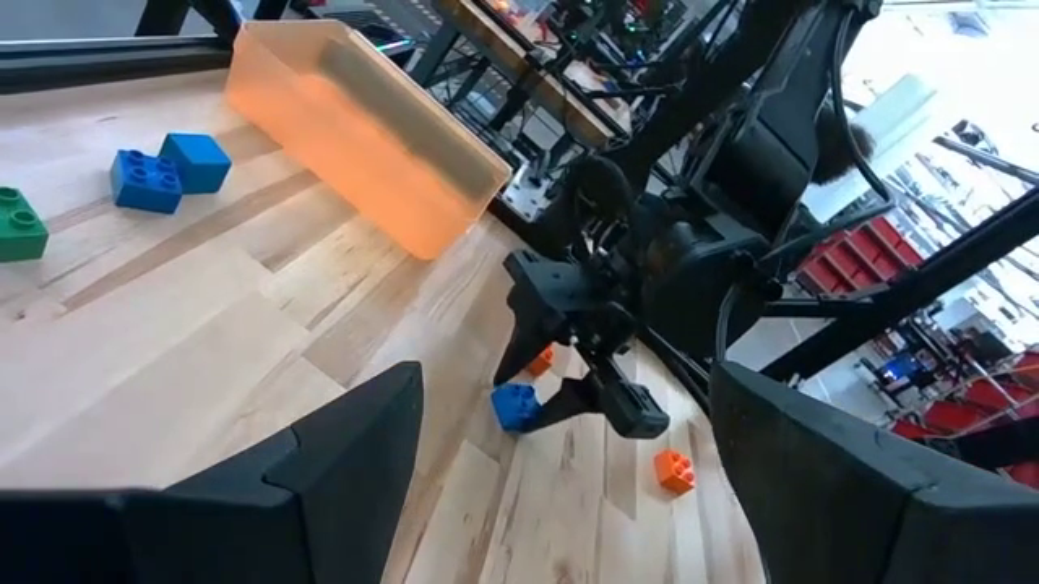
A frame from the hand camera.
Is the green brick or is the small blue block at (200, 159) the farther one from the camera?
small blue block

distance camera the blue cube at (513, 399)
Give it in inches. Digits only.
16.7

the small blue block at (200, 159), width
Give it in inches. Digits only.
1.3

